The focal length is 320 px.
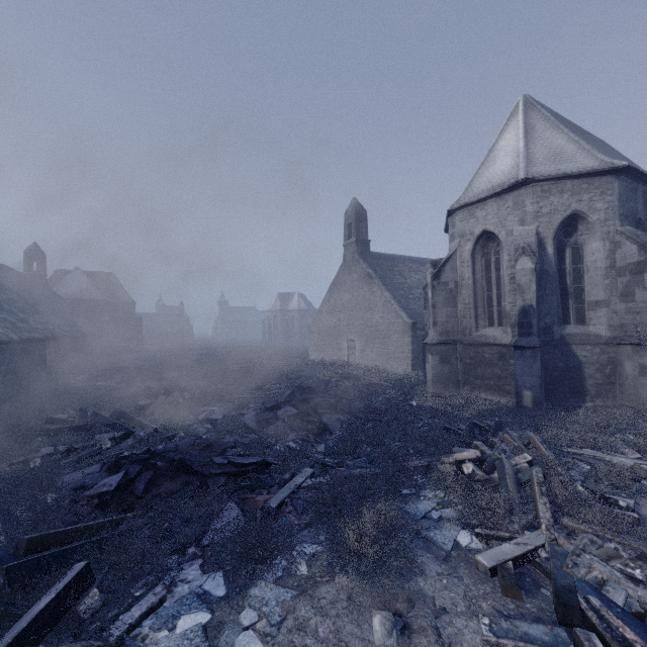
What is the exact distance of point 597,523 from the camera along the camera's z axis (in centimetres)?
425

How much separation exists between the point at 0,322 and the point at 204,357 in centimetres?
2359

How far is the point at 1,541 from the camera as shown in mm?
3939

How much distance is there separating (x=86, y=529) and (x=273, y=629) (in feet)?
9.41

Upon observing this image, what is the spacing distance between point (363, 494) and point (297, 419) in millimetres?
4500

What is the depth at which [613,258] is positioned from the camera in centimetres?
1002

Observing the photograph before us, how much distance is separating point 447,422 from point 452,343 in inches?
191

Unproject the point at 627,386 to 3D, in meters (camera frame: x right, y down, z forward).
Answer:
(9.08, 1.89, 9.66)

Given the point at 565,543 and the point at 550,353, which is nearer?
the point at 565,543

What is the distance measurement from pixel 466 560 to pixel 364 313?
1986cm

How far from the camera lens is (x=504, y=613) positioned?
3.27 metres

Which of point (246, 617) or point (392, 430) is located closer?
point (246, 617)

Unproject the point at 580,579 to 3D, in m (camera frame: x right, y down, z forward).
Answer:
(2.79, 2.78, 3.51)

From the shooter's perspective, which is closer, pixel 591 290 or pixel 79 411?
pixel 79 411

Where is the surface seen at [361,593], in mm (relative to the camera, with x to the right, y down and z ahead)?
(413, 2944, 3521)

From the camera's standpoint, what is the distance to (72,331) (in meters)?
21.4

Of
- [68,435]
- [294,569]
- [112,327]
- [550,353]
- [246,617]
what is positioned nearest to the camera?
[246,617]

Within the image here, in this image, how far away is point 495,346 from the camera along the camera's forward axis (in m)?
11.4

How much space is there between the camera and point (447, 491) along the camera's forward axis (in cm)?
516

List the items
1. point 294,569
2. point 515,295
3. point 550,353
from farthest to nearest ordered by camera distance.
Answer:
point 515,295
point 550,353
point 294,569

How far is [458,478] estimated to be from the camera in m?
5.55

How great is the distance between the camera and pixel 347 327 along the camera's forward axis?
2573cm

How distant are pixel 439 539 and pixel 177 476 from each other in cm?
423
